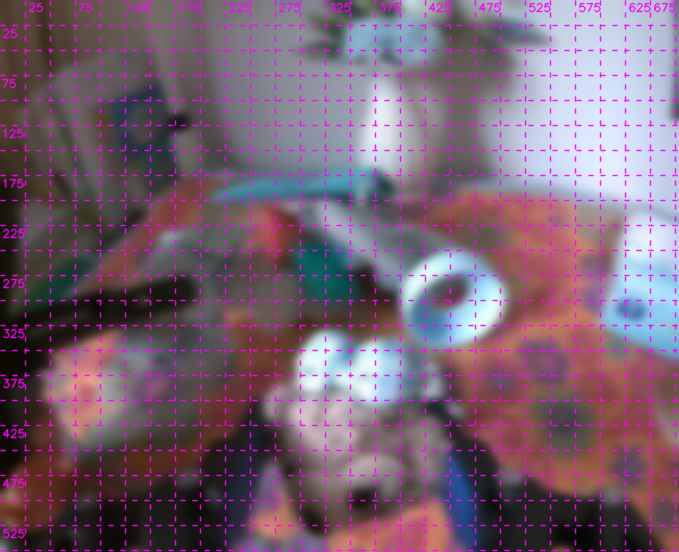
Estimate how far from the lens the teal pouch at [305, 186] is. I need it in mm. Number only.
259
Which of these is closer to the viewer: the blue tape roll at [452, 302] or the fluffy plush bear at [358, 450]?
fluffy plush bear
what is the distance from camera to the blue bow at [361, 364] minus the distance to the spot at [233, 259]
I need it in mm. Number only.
-150
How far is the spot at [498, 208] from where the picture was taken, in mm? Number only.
389
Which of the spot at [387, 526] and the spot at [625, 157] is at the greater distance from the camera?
spot at [625, 157]
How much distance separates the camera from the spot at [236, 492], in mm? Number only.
69
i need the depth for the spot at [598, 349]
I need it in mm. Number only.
210
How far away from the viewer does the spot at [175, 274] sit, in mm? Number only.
215
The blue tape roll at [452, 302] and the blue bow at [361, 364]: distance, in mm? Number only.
178
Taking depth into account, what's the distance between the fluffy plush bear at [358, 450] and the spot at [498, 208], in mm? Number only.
375
